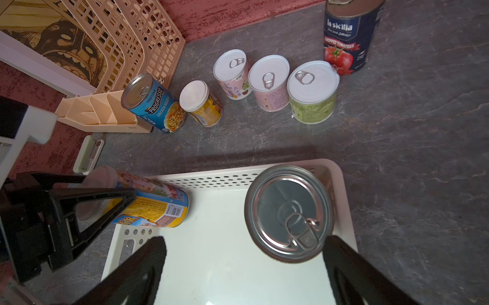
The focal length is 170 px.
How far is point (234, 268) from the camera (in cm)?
26.9
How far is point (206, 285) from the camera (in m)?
0.276
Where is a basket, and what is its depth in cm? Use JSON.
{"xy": [218, 269], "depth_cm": 27.8}
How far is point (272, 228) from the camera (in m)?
0.170
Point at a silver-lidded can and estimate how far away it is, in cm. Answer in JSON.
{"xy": [289, 219], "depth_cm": 16.7}
